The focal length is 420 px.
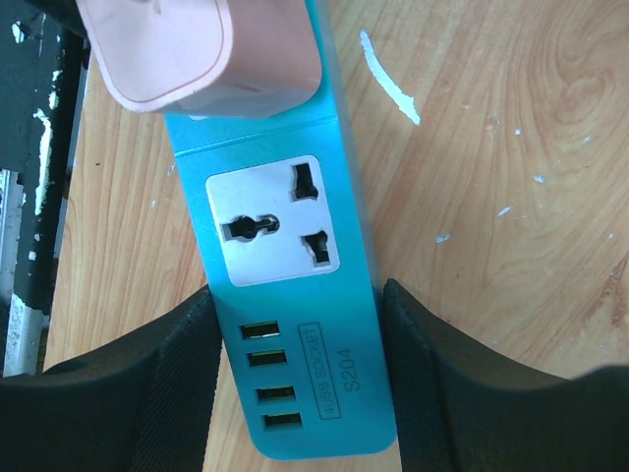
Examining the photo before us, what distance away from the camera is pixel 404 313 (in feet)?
0.361

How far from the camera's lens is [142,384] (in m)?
0.075

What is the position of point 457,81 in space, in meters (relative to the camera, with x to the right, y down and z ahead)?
(0.044, -0.048, 0.129)

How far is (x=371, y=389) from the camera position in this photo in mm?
127

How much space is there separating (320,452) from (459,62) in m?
0.130

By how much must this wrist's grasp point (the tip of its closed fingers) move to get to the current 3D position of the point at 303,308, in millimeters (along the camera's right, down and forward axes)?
(-1, 3, -25)

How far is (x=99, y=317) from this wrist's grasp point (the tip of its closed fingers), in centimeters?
10.3

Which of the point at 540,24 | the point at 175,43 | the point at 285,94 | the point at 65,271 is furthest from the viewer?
the point at 65,271

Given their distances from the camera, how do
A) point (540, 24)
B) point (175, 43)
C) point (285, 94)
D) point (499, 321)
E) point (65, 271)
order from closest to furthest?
point (175, 43) → point (285, 94) → point (540, 24) → point (499, 321) → point (65, 271)

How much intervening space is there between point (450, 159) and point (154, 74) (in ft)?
0.312

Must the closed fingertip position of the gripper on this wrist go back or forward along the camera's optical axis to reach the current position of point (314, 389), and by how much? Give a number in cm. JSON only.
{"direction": "back", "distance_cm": 1.9}

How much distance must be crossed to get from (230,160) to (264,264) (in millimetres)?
31

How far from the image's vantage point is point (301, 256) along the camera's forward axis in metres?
0.121

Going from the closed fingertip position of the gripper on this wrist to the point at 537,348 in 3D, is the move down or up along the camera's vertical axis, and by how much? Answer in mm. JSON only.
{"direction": "down", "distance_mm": 20}

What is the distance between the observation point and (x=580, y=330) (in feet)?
0.449

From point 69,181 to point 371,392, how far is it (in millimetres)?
149

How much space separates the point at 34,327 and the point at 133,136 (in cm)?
11.3

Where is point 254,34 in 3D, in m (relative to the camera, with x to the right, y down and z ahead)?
(-0.011, -0.036, 0.075)

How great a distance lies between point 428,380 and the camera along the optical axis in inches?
3.23

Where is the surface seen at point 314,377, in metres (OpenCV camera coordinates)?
(0.000, 0.043, 0.129)

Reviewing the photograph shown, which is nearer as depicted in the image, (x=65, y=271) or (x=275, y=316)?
(x=275, y=316)

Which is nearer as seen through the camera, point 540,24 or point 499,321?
point 540,24

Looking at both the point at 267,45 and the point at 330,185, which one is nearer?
the point at 267,45

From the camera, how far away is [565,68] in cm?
12.0

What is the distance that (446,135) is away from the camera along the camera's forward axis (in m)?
0.134

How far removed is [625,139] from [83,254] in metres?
0.204

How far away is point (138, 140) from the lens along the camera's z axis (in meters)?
0.163
